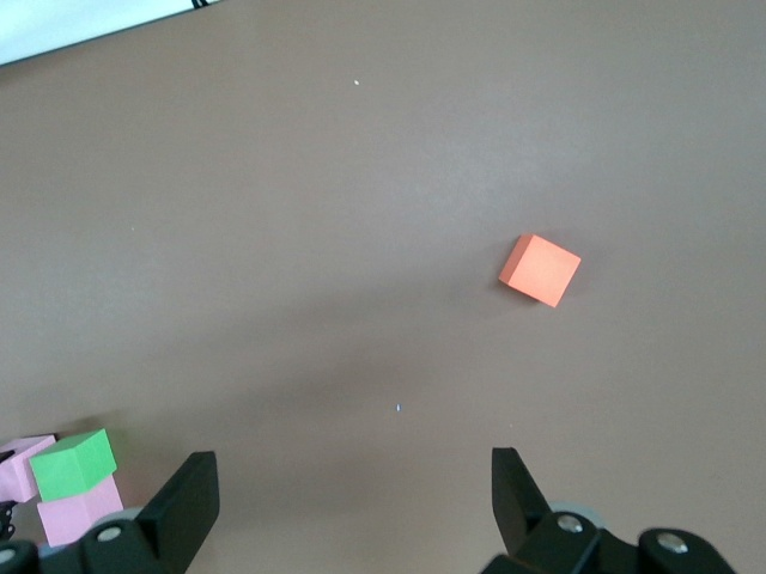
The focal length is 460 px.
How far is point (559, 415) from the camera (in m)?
0.587
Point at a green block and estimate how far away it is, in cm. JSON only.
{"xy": [73, 465], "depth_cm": 56.8}
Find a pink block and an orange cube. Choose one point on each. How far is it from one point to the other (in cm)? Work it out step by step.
Pink block: pixel (70, 517), depth ≈ 57.8 cm
Orange cube: pixel (539, 269), depth ≈ 50.8 cm
Offset in the image plane ≈ 64.5 cm
Depth offset = 57.8 − 50.8 = 7.0 cm
Distance = √(offset in the image plane² + depth offset²) = √(64.5² + 7.0²) = 64.9 cm
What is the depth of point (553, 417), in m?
0.587
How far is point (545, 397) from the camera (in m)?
0.585
